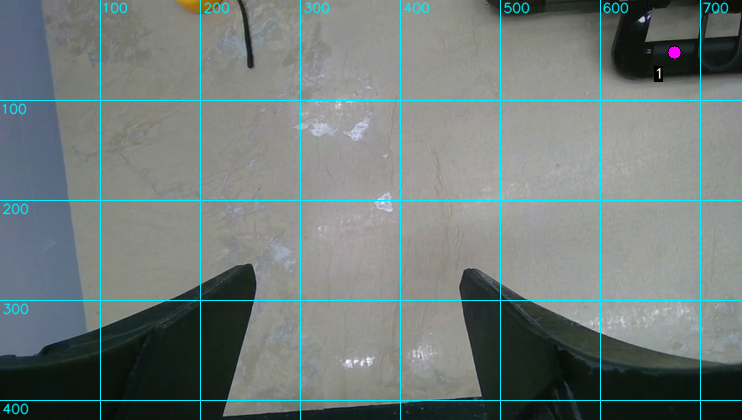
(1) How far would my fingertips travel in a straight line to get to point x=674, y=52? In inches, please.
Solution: Approx. 11.8 in
